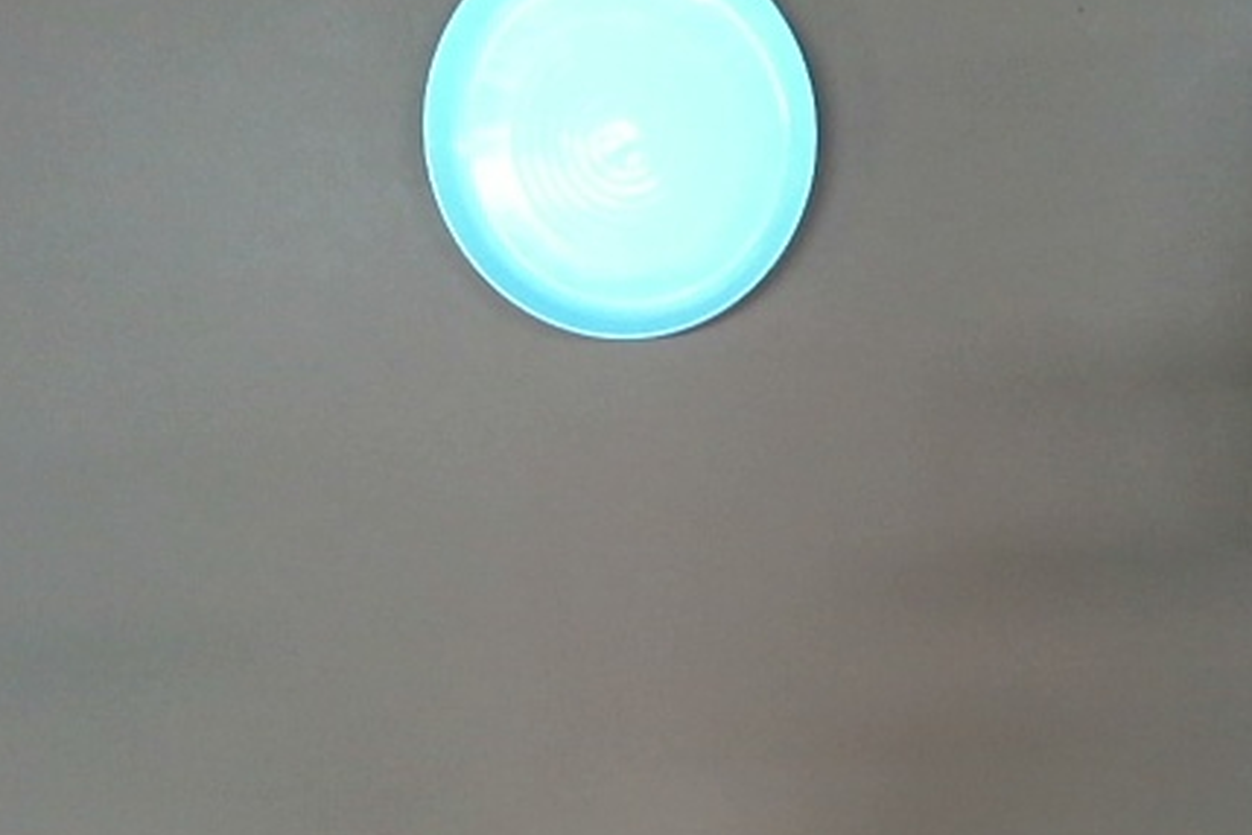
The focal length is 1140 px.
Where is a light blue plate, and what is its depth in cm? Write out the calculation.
Position in the image: (623, 118)
Edges: (424, 129), (815, 129)
Size in the image = 815 - 424 = 391 px
Real size ≈ 18.4 cm
Distance = focal length · real size / size in the image = 1140 · 18.4 / 391 = 53.6 cm
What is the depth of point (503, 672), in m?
0.620
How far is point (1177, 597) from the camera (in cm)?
59.9
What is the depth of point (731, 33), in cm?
52.3
